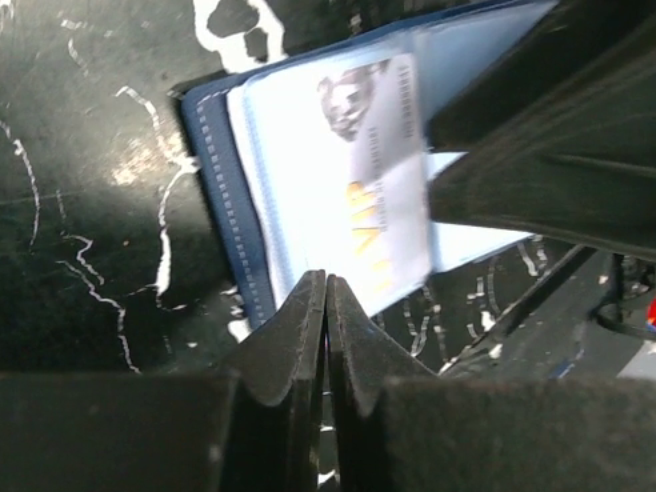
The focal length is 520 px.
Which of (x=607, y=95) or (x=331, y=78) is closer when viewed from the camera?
(x=607, y=95)

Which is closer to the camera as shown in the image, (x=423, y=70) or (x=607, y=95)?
(x=607, y=95)

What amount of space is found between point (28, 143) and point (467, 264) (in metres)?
0.187

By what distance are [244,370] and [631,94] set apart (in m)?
0.109

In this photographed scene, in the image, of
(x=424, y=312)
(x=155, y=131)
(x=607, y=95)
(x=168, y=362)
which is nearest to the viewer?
(x=607, y=95)

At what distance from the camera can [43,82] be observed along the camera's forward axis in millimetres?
122

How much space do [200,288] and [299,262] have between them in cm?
3.2

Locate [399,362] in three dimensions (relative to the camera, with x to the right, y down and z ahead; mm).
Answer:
(11, 18, 84)

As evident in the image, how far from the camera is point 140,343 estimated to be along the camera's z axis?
156 millimetres

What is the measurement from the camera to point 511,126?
13.5cm

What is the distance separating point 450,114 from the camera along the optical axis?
0.183 meters

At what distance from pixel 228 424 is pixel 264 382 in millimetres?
43

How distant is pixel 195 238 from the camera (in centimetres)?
15.7

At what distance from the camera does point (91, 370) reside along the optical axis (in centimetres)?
14.9

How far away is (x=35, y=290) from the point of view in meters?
0.134

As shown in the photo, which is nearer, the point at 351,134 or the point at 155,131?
the point at 155,131

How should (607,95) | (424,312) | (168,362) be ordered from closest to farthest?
1. (607,95)
2. (168,362)
3. (424,312)

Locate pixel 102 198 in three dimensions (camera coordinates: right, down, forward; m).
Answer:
(-0.060, -0.013, 0.138)

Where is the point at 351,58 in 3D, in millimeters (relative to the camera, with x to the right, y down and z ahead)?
(7, -58, 158)

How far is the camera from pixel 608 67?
119 mm

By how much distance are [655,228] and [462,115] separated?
0.073 m

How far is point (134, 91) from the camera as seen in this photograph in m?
0.135
